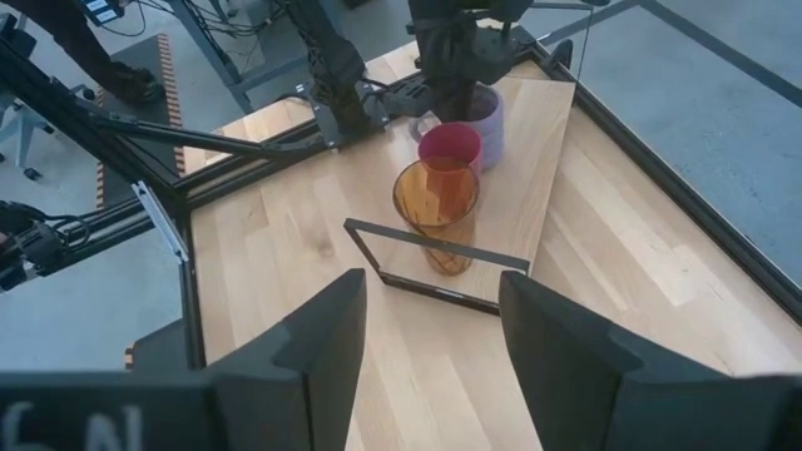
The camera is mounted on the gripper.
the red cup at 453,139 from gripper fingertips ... 42.8 cm
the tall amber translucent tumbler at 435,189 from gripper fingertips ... 38.8 cm
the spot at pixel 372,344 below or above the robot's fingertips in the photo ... below
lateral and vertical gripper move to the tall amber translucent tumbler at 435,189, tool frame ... right 3.2 cm and down 7.6 cm
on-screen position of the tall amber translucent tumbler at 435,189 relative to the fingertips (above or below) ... above
